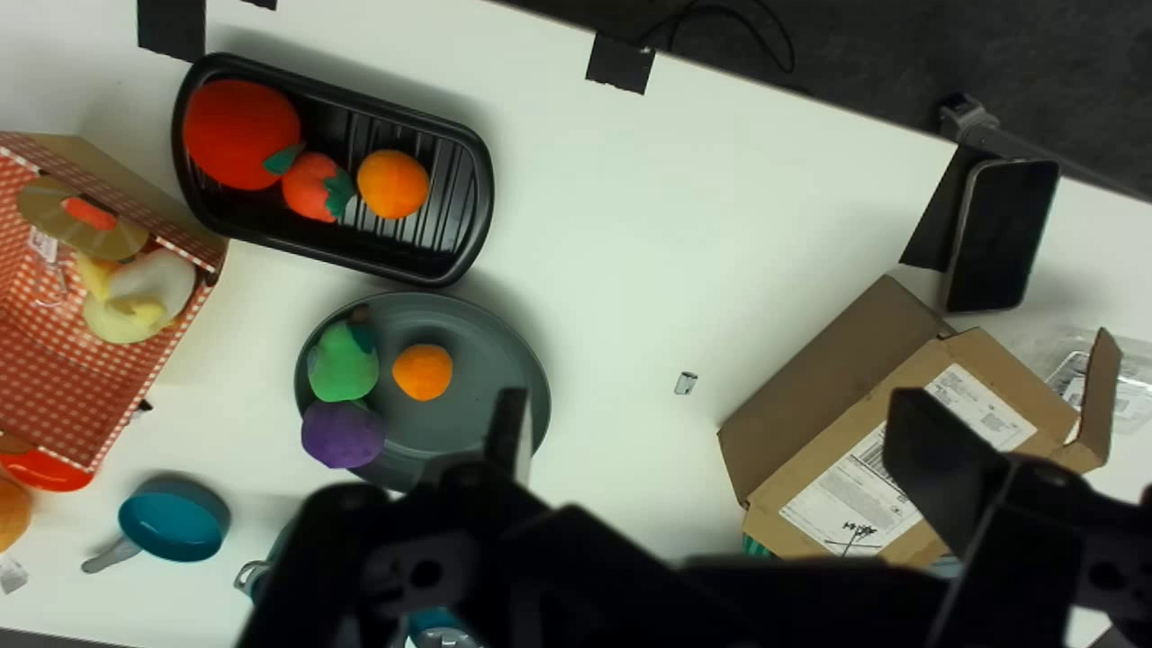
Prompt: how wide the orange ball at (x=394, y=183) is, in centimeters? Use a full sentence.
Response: The true width of the orange ball at (x=394, y=183) is 5.8 cm.

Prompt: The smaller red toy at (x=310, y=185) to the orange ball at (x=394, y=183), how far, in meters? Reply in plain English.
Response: Straight-line distance, the smaller red toy at (x=310, y=185) to the orange ball at (x=394, y=183): 0.066 m.

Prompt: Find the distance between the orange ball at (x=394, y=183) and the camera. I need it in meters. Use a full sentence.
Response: The orange ball at (x=394, y=183) is at a depth of 0.543 m.

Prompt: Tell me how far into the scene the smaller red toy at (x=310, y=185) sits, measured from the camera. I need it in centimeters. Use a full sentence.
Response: The camera sees the smaller red toy at (x=310, y=185) at a depth of 53.5 cm.

